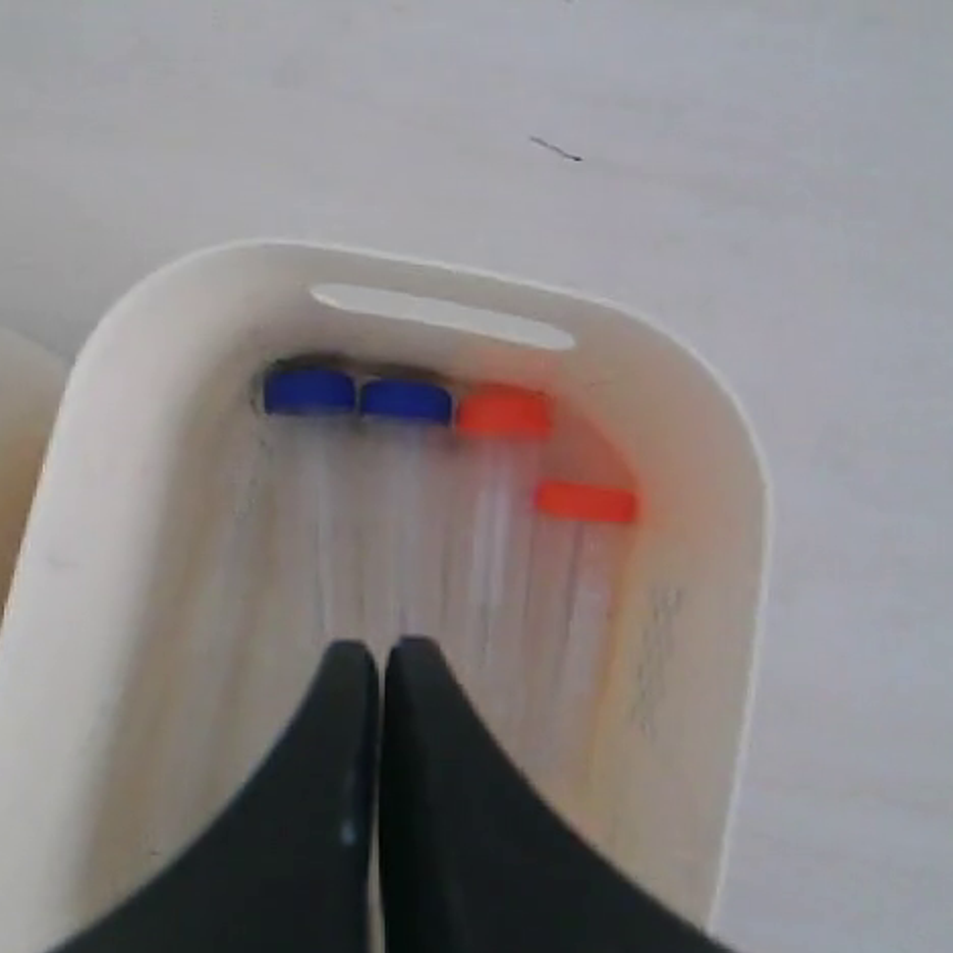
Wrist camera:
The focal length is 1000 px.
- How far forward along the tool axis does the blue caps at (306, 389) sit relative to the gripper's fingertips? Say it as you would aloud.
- Twenty-five centimetres.
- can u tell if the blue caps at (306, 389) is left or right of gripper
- Left.
